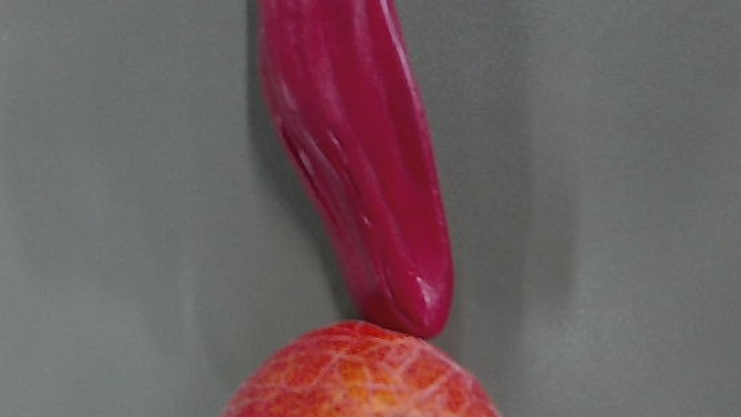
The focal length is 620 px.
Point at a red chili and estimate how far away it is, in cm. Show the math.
Pixel: (339, 86)
Edges: (268, 101), (412, 76)
Size in the image = √((412 − 268)² + (101 − 76)²) = 146 px
Actual size ≈ 3.5 cm
Depth = focal length × actual size / size in the image = 620 × 3.5 / 146 = 14.9 cm
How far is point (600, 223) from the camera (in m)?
0.176
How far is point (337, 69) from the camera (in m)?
0.144
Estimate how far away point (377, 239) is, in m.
0.156
